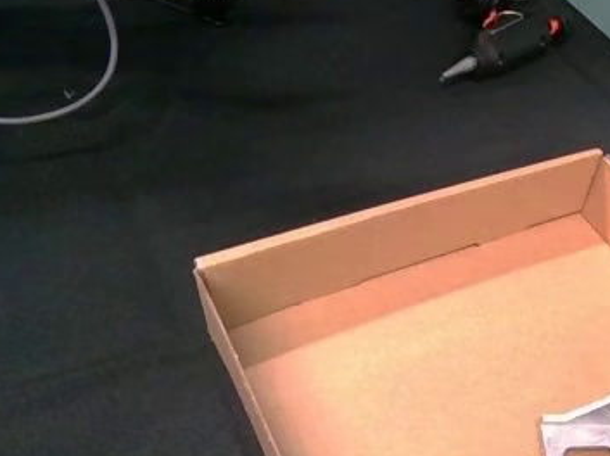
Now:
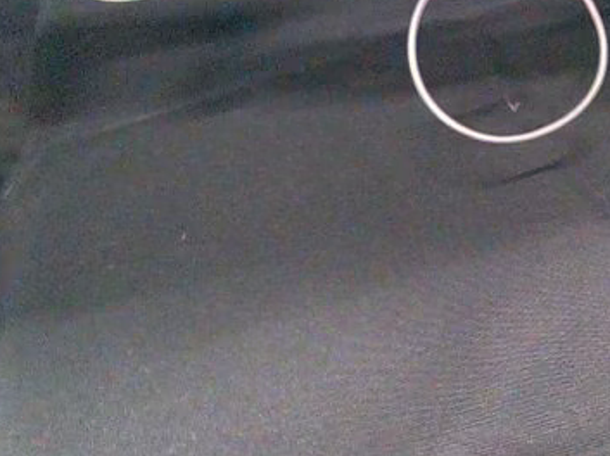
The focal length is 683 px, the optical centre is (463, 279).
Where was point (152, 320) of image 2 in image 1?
out of view
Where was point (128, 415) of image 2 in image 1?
out of view
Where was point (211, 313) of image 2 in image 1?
out of view
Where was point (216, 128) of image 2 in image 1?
out of view
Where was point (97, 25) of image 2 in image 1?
out of view
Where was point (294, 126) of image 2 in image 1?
out of view
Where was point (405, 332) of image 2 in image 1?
out of view
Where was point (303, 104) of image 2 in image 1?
out of view
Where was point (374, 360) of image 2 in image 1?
out of view
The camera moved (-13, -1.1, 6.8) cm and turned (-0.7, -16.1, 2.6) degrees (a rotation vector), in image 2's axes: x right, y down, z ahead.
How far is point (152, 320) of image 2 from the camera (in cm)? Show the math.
Match in image 1: out of view, so can't triangulate
Depth by eye ≈ 26.4 cm
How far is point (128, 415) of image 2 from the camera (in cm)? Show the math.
Match in image 1: out of view, so can't triangulate
Depth by eye ≈ 23.7 cm
